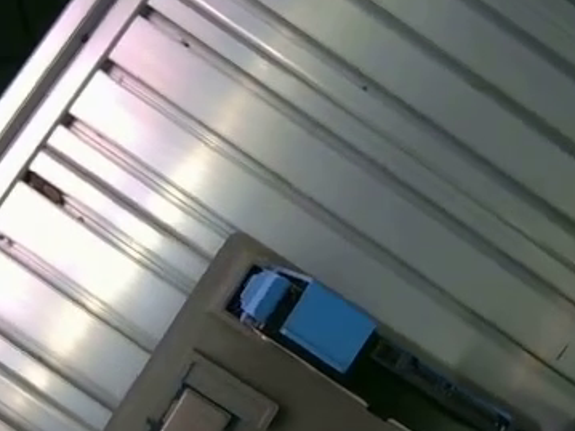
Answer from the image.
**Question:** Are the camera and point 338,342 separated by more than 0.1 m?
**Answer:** Yes

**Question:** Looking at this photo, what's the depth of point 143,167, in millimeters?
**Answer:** Approximately 371 mm

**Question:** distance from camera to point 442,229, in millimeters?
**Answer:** Approximately 387 mm

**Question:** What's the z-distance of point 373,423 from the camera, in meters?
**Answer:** Approximately 0.362 m

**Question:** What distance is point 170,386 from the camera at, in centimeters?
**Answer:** Approximately 34.8 cm

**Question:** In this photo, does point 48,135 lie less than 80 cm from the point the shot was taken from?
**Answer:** Yes

